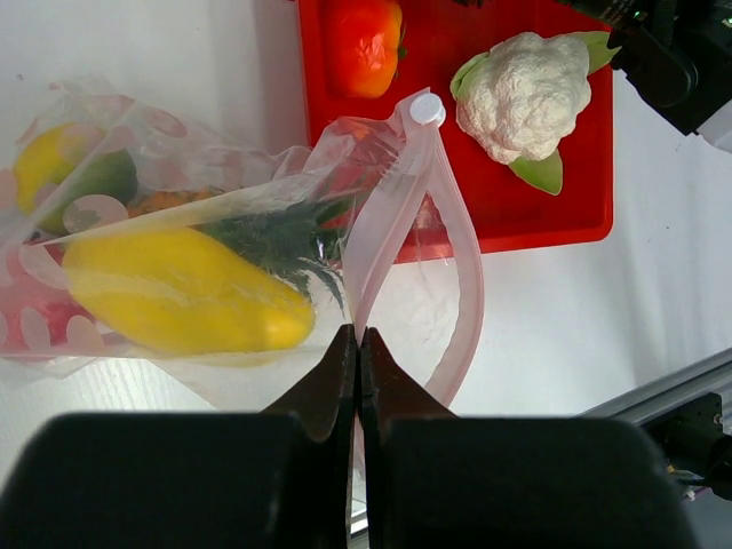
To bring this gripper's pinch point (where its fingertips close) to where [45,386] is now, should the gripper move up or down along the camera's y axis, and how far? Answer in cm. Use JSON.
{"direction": "down", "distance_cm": 6.1}

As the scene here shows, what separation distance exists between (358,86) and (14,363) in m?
0.325

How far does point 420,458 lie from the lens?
0.107ft

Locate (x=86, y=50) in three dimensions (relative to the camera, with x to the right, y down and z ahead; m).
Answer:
(-0.202, -0.163, 0.316)

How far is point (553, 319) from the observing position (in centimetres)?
50.4

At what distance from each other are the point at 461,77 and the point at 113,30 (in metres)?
0.274

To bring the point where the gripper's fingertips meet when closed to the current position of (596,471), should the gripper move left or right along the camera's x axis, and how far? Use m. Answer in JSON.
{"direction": "right", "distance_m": 0.018}

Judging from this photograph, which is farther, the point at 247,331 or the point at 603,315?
the point at 603,315

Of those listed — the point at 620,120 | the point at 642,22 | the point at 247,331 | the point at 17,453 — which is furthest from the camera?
the point at 620,120

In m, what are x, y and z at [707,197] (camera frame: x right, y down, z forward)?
(0.449, -0.107, 0.582)

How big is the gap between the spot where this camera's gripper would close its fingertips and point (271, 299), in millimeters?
110

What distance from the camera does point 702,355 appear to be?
24.17 inches

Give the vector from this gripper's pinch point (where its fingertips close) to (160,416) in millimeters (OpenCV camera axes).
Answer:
(-14, -9, -115)

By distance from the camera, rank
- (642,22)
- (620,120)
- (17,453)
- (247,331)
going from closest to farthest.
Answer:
(247,331) → (642,22) → (17,453) → (620,120)

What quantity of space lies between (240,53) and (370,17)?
10.8 cm

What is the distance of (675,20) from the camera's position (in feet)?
0.926

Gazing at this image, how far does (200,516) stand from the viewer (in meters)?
0.030

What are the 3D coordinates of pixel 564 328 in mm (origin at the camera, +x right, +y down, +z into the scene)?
(227, 58, 512)

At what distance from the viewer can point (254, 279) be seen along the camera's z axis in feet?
0.805

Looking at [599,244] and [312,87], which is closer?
[312,87]

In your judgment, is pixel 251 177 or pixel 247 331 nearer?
pixel 247 331

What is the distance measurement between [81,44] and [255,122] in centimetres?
12.9

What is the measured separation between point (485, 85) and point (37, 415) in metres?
0.437

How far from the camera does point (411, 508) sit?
31 millimetres

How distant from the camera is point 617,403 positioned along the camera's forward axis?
0.558 metres

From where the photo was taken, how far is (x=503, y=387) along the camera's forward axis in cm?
48.8

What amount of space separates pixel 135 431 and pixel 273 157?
358mm
